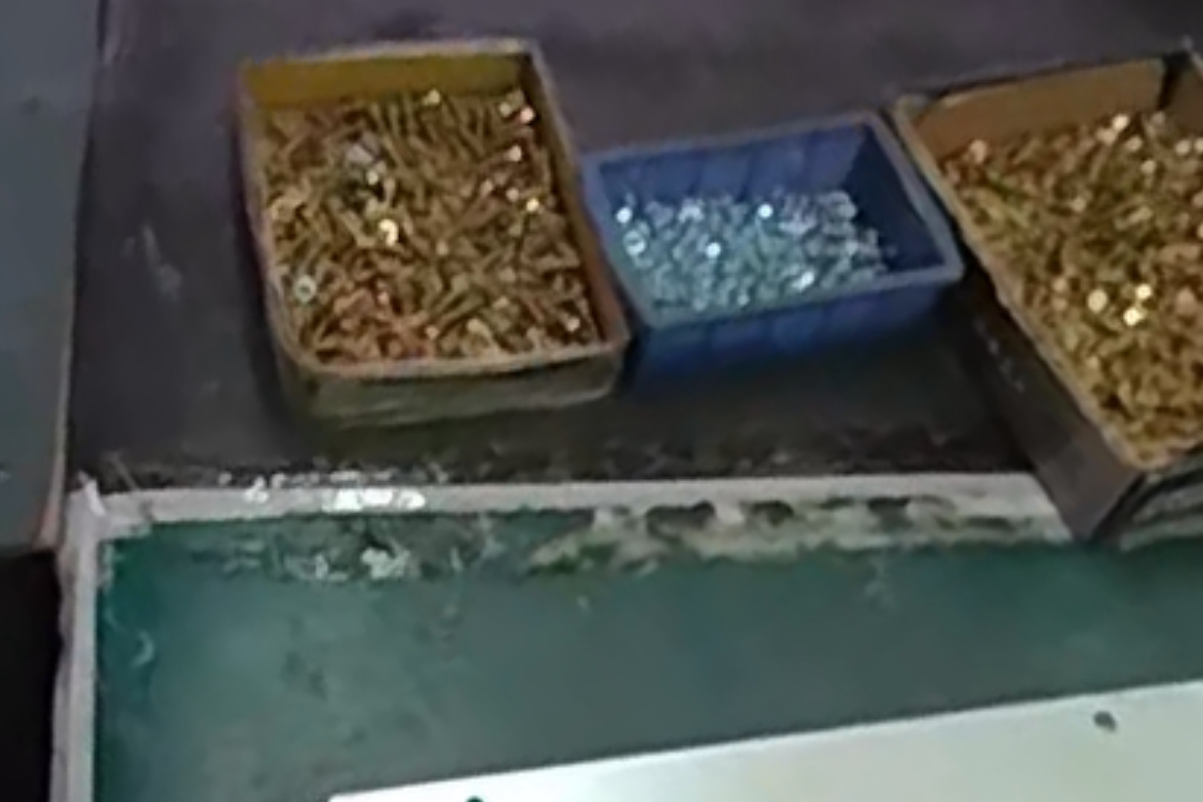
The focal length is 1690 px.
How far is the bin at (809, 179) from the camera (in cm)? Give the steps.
Opposite edges: (610, 270), (938, 215)
True span ~ 14.2 cm
Span in the image = sqrt((938 - 610)**2 + (270 - 215)**2) = 333 px
Depth = focal length * true span / span in the image = 1690 * 14.2 / 333 = 72.1 cm
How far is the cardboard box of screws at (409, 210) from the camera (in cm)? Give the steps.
Opposite edges: (248, 236), (598, 236)
True span ~ 15.2 cm
Span in the image = 598 - 248 = 350 px
Depth = focal length * true span / span in the image = 1690 * 15.2 / 350 = 73.4 cm
